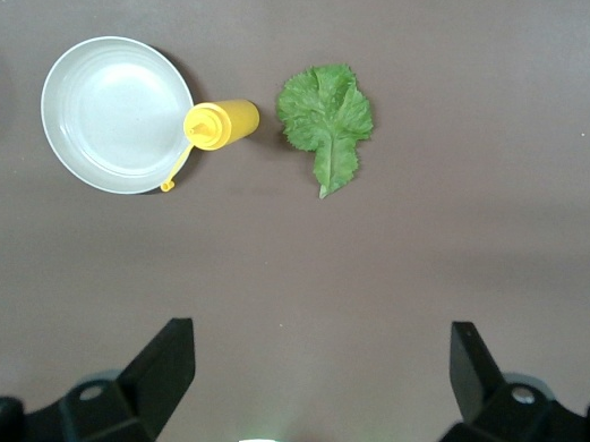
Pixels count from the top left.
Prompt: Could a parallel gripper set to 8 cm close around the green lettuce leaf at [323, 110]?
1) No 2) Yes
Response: 1) No

